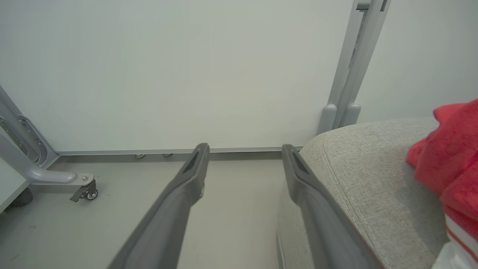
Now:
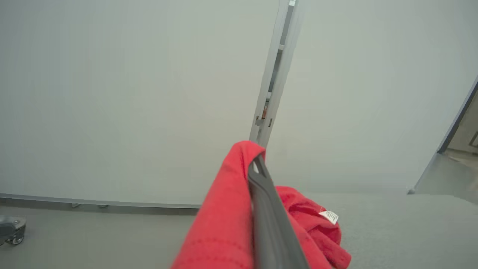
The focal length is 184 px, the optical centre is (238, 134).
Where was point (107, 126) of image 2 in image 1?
[141, 56]
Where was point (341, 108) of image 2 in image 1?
out of view
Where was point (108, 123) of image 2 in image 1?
[141, 52]
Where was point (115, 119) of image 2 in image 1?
[148, 44]
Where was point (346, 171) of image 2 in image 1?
out of view
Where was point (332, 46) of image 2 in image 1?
out of view
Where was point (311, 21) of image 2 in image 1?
out of view
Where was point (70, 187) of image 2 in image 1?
[129, 138]
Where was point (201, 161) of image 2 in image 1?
[270, 90]
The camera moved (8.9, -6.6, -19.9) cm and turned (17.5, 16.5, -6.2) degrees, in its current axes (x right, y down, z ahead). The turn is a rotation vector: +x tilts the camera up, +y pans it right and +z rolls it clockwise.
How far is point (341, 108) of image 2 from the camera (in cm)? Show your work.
Match in image 1: out of view, so can't triangulate
Estimated depth ≈ 72.2 cm
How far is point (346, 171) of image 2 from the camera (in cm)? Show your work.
Match in image 1: out of view, so can't triangulate
Estimated depth ≈ 84.8 cm
